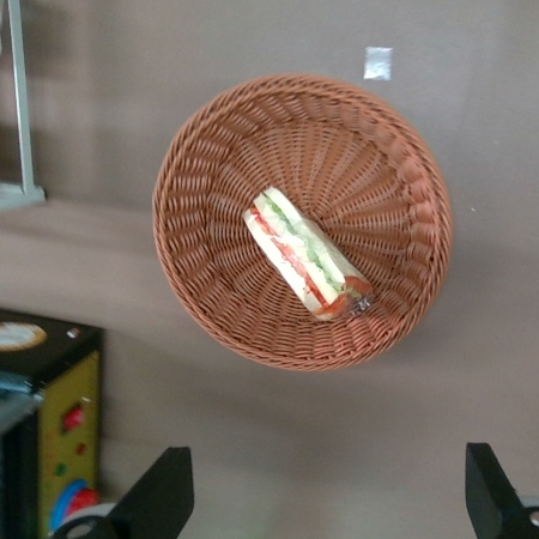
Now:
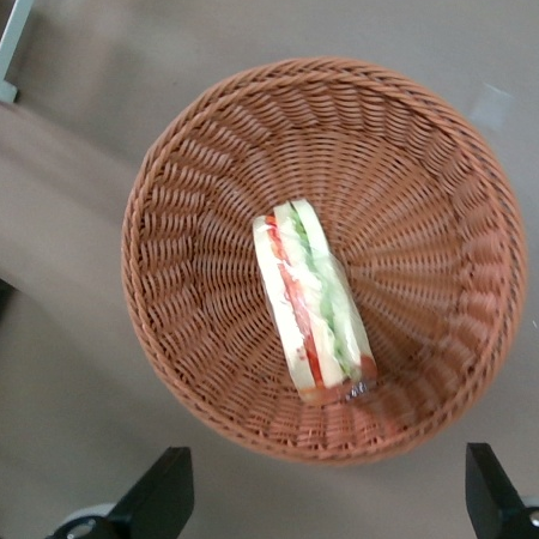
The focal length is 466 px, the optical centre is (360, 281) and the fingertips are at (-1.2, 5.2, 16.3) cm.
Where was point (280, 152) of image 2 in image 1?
[242, 159]
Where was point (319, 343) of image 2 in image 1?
[315, 278]
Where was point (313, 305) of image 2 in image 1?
[303, 256]
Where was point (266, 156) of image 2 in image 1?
[233, 165]
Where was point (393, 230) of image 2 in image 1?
[342, 183]
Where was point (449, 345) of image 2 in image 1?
[414, 248]
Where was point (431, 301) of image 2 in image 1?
[390, 222]
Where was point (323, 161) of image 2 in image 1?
[274, 153]
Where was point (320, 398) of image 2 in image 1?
[338, 318]
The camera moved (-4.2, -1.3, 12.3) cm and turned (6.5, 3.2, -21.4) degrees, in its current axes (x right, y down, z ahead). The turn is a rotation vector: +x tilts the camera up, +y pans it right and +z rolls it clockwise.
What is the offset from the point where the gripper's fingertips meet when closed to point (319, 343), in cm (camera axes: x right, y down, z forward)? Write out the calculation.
Same point in image 1: (315, 278)
Lens distortion: small
Corrected for the turn = (315, 278) rotated by (-6.5, -3.2, 21.4) degrees = (283, 309)
Parallax in x = 283 - 319 = -36 px
Pixels from centre = 283 - 360 = -77 px
Depth = (focal length · move right - pixels from centre · move ahead) / parallax = (466 · (-4.2) - (-77) · 12.3) / (-36) = (-1957.2 - (-947.1)) / (-36) = -1010.1 / (-36) = 28.1 cm
Right of the camera = (x - centre x) · depth / focal length = (319 - 360) · 28.1 / 466 = -2.5 cm
Down from the camera = (y - centre y) · depth / focal length = (343 - 281) · 28.1 / 466 = 3.7 cm
Offset = (right, down, depth) - fingertips = (-2.5, 3.7, 28.1) - (-1.2, 5.2, 16.3) = (-1.3, -1.5, 11.8) cm
If I closed now, would that point be between the fingertips? no
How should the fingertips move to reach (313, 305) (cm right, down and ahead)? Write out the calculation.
Same point in image 1: (303, 256)
Lens distortion: small
Corrected for the turn = (303, 256) rotated by (-6.5, -3.2, 21.4) degrees = (280, 284)
Parallax in x = 280 - 313 = -33 px
Pixels from centre = 280 - 360 = -80 px
Depth = (focal length · move right - pixels from centre · move ahead) / parallax = (466 · (-4.2) - (-80) · 12.3) / (-33) = (-1957.2 - (-984)) / (-33) = -973.2 / (-33) = 29.5 cm
Right of the camera = (x - centre x) · depth / focal length = (313 - 360) · 29.5 / 466 = -3.0 cm
Down from the camera = (y - centre y) · depth / focal length = (305 - 281) · 29.5 / 466 = 1.5 cm
Offset = (right, down, depth) - fingertips = (-3.0, 1.5, 29.5) - (-1.2, 5.2, 16.3) = (-1.8, -3.7, 13.2) cm
If I closed now, would that point be between the fingertips? no
